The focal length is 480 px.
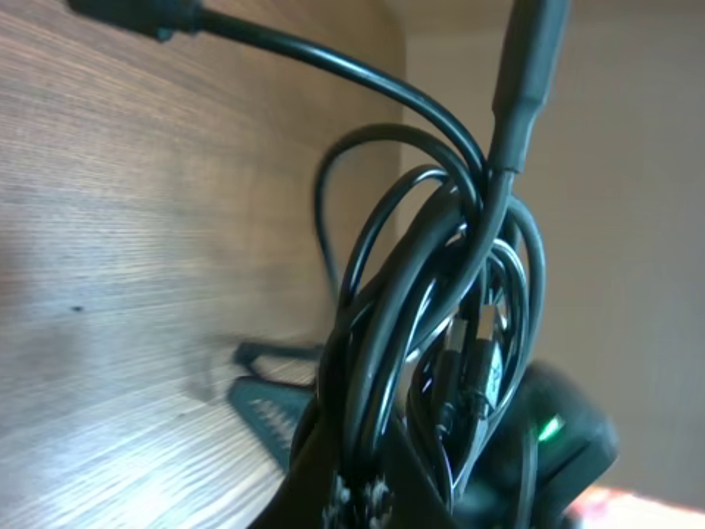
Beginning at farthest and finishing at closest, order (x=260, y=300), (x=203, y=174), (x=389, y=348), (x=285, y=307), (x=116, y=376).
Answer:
(x=285, y=307) > (x=260, y=300) > (x=203, y=174) > (x=116, y=376) > (x=389, y=348)

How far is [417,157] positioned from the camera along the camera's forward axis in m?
0.90

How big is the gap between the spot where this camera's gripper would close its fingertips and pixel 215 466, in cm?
41.3

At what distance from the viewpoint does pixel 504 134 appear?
0.287 feet

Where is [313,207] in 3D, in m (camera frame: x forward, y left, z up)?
(0.591, 0.048, 0.070)

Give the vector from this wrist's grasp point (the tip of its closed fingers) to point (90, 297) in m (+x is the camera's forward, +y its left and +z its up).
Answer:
(0.221, 0.174, 0.012)

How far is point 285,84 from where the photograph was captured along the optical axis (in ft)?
1.68

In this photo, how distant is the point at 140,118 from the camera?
1.124ft

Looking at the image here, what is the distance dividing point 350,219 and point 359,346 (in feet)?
2.00

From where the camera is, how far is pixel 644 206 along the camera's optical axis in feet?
2.46

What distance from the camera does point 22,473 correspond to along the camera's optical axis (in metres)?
0.28

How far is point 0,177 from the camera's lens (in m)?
0.26

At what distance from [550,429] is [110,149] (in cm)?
33.1

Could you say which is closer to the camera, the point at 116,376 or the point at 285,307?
the point at 116,376

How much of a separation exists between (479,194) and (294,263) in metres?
0.48

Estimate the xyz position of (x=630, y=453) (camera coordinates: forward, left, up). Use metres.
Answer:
(0.783, -0.468, -0.317)

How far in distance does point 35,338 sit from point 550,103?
791mm

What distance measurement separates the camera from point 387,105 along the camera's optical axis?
80.1cm

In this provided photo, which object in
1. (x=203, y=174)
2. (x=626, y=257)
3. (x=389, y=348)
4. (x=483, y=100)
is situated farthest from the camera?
(x=483, y=100)

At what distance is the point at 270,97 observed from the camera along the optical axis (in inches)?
19.31

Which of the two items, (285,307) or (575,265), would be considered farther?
(575,265)

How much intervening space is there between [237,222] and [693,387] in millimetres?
751

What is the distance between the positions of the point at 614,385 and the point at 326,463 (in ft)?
2.83

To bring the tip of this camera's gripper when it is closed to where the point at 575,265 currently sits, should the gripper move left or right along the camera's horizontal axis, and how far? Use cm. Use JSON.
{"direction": "right", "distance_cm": 37.7}

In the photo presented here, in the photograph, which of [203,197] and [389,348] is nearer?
[389,348]

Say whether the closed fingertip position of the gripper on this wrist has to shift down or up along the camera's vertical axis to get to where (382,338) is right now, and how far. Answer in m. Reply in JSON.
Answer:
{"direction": "up", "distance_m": 0.021}

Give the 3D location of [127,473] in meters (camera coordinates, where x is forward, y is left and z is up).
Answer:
(0.357, 0.169, -0.157)
